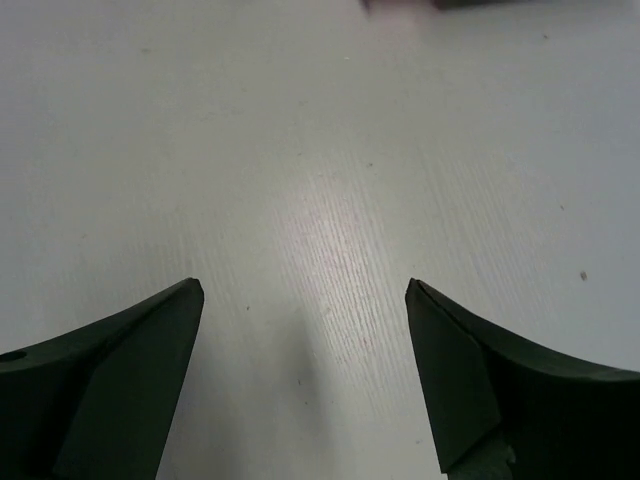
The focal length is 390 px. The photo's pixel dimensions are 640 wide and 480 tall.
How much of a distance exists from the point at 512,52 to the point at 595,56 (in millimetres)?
78

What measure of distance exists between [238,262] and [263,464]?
0.437 ft

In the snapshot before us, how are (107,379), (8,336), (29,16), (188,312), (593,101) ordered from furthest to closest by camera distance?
(593,101) → (29,16) → (8,336) → (188,312) → (107,379)

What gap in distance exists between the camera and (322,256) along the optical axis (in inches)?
11.02

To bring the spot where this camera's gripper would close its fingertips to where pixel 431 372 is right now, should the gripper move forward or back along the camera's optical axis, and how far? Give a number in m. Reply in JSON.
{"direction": "back", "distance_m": 0.029}

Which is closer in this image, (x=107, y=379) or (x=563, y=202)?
(x=107, y=379)

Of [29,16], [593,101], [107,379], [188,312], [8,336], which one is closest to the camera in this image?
[107,379]

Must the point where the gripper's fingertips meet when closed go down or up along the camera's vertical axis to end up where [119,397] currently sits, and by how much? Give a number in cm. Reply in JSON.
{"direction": "down", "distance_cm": 1.8}

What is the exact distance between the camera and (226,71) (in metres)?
0.297

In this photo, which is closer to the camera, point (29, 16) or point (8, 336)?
point (8, 336)

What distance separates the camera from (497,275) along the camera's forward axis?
293 millimetres

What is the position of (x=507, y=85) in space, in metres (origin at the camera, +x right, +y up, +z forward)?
(0.156, 0.134, 0.324)

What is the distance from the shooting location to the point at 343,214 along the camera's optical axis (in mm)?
287

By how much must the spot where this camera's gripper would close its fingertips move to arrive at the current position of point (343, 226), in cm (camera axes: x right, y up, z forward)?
(2.3, 3.1, 13.6)

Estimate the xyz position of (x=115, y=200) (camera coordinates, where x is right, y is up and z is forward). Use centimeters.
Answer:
(-14.2, 3.2, 27.0)

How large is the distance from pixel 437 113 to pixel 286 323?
20.2 centimetres

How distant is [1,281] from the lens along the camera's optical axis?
0.829 feet

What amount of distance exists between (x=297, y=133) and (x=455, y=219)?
0.446 ft

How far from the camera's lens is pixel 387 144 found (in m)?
0.301

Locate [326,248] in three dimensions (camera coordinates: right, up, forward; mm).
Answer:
(4, -2, 281)

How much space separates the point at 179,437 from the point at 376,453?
12.9 cm

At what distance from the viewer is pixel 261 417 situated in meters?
0.256

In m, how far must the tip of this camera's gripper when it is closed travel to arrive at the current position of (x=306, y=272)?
0.127

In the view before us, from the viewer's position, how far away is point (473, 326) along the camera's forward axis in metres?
0.099

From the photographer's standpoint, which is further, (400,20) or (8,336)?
(400,20)

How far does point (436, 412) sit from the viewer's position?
115 mm

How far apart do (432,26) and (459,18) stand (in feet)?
0.088
